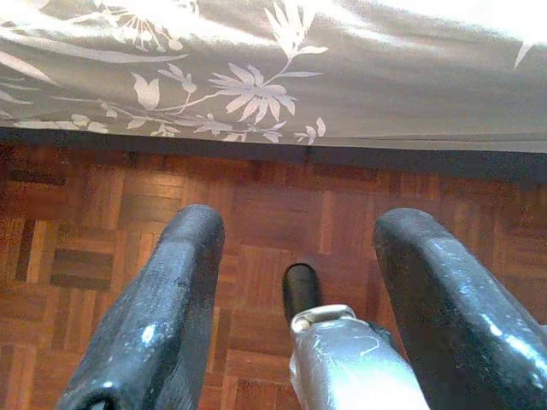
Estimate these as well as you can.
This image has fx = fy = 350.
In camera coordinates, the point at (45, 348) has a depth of 0.692 meters.
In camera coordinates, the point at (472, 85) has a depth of 0.305 meters.
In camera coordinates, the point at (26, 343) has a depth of 0.695 meters.
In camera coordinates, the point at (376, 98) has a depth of 0.341 meters.
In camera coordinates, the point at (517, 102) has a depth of 0.317 meters.
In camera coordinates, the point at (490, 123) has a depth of 0.354 meters.
